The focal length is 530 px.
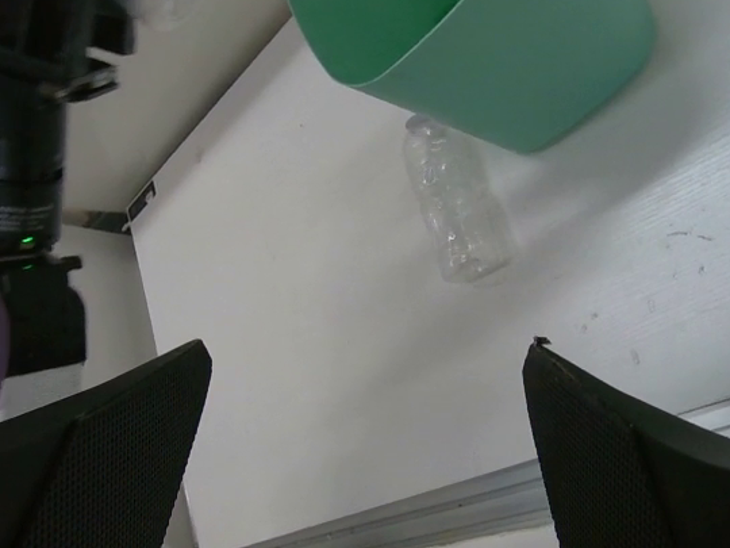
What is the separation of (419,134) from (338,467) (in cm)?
44.2

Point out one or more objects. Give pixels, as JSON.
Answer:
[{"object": "clear bottle", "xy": [461, 211]}]

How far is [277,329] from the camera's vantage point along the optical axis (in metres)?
0.796

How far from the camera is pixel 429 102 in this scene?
394 millimetres

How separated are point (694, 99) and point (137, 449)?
512 mm

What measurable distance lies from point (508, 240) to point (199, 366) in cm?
46.2

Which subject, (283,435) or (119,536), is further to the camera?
(283,435)

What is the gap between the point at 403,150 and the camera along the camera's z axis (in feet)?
2.161

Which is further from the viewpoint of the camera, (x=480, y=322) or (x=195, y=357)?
(x=480, y=322)

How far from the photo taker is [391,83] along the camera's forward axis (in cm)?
35.5

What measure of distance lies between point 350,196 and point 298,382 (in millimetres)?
273

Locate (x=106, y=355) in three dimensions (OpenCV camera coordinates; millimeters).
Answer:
(-501, 158, 1036)

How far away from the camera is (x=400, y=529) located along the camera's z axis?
633 millimetres

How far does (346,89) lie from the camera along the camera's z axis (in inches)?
28.69

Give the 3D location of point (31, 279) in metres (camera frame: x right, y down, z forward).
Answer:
(-0.215, 0.004, 0.349)

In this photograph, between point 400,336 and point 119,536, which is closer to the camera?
point 119,536

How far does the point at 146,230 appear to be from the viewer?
1076 mm

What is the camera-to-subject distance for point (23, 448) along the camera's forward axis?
0.078 m
